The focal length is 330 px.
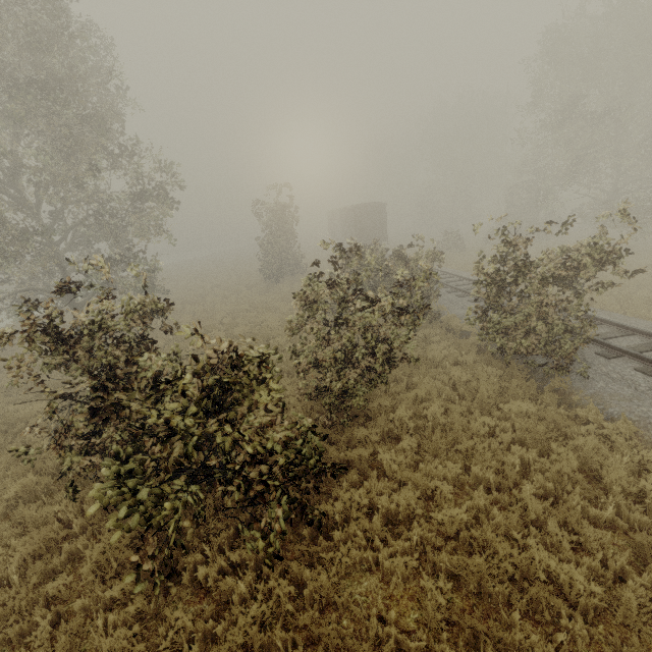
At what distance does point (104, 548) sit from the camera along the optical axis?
5.50 m

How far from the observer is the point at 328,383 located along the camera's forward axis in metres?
7.23

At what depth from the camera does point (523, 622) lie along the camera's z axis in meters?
4.02

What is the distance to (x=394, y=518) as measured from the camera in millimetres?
5676

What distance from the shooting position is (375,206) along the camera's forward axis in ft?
105

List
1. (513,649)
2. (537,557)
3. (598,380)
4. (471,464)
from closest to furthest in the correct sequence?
(513,649) < (537,557) < (471,464) < (598,380)

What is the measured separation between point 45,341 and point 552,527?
833 centimetres

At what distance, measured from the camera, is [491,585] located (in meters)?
4.28

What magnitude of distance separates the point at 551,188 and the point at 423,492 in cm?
2907

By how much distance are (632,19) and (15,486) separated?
114 feet

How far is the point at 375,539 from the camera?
5.16m

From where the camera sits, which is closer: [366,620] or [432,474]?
[366,620]

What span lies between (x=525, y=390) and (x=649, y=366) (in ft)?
10.3

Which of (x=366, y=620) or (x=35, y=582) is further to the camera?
(x=35, y=582)

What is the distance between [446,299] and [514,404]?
8.92m

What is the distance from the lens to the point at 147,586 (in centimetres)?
451

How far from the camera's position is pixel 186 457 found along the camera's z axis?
3703 millimetres

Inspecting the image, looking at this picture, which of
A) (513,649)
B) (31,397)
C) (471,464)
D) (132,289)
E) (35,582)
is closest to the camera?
(513,649)

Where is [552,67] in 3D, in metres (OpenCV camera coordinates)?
(15.41, -17.55, 22.16)

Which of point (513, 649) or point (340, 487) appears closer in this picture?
point (513, 649)

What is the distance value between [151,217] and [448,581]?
1687 centimetres

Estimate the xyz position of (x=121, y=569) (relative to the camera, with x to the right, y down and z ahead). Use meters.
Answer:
(-3.24, 3.87, 5.17)

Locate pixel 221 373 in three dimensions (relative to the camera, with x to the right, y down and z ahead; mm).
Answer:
(-1649, 748, 5148)
